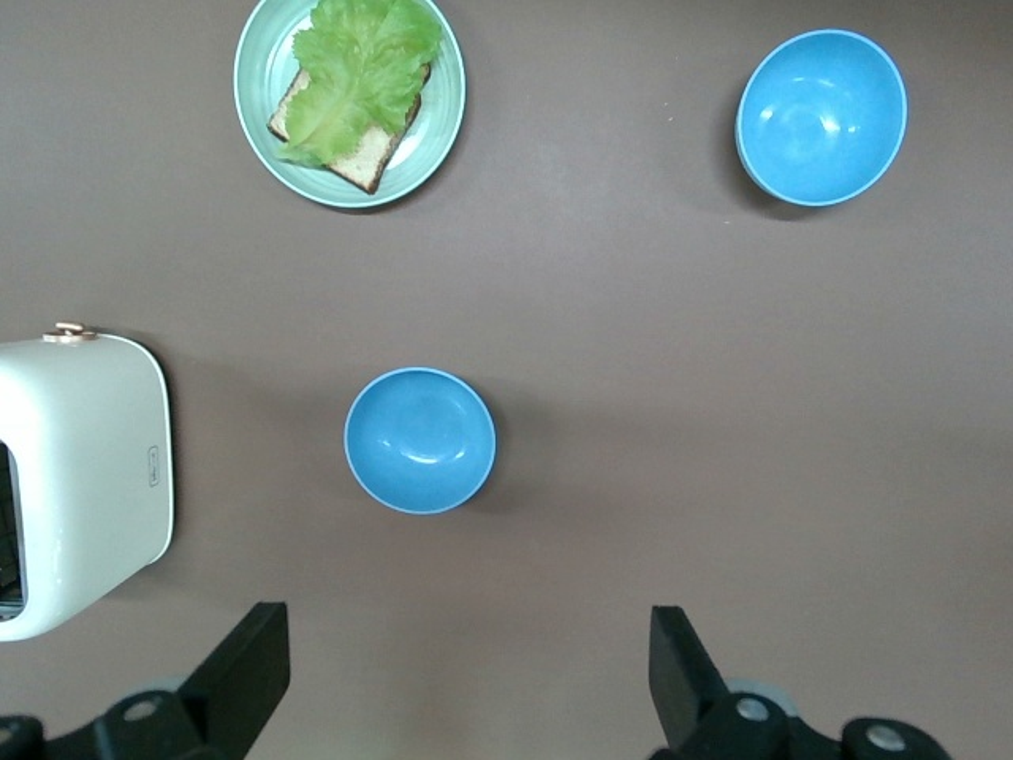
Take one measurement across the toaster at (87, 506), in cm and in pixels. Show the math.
Physical span ~ 24.3 cm
Opposite edges: (87, 328), (87, 605)
Apparent span = 605 - 328 = 277 px
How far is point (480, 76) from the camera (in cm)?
53.3
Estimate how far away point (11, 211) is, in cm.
56.8
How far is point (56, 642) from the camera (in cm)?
65.2
